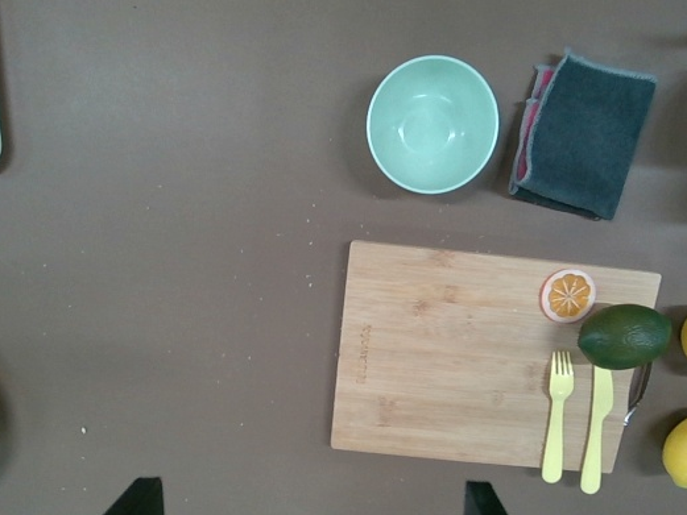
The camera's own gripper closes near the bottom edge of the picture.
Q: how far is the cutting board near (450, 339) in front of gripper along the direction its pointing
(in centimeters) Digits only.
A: 38.6
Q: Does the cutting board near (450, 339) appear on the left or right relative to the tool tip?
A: right
